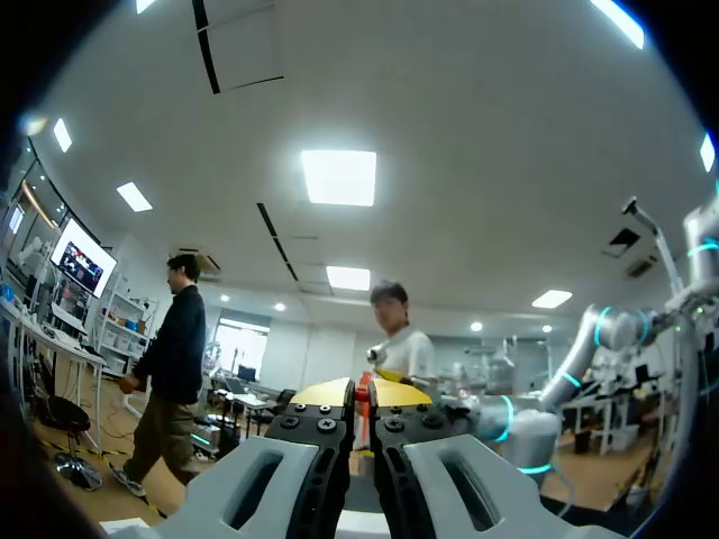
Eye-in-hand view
Input: Need depth of pixel column 318, row 207 from the camera. Answer in m.
Output: approximately 2.23 meters
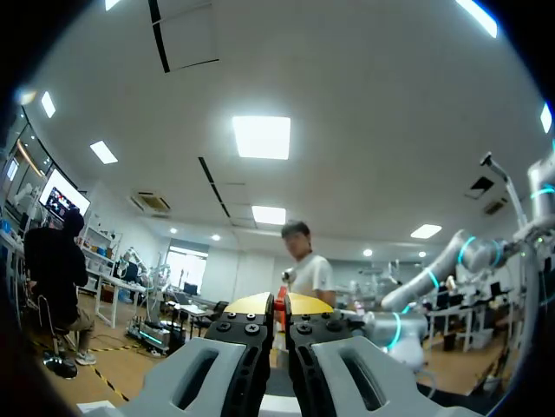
Input: Need depth of pixel column 212, row 171 from the camera. Answer in m.
Output: approximately 2.45 meters
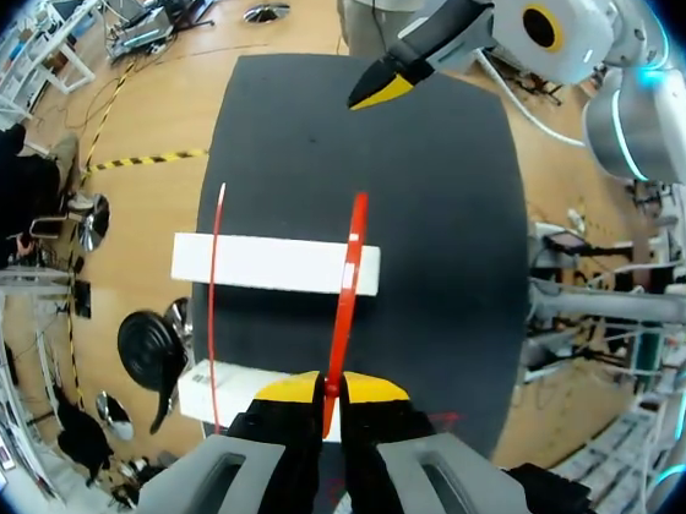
Input: Need depth of pixel column 251, row 280 from the camera. Answer in m.
Output: approximately 0.31 meters
